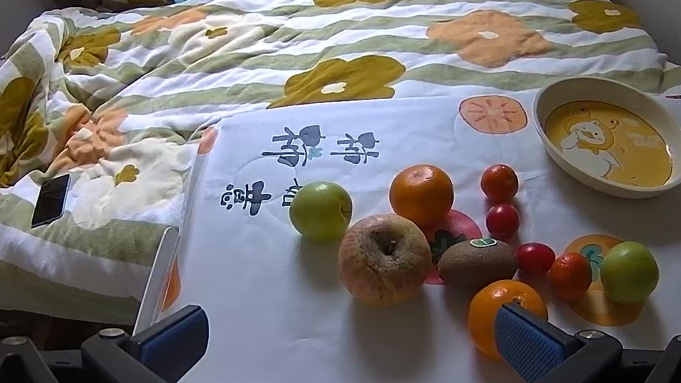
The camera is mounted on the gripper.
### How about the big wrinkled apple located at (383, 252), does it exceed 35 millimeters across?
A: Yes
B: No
A

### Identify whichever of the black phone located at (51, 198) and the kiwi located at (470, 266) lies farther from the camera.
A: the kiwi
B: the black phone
B

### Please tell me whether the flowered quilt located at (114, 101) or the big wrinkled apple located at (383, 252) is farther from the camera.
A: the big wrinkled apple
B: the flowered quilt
B

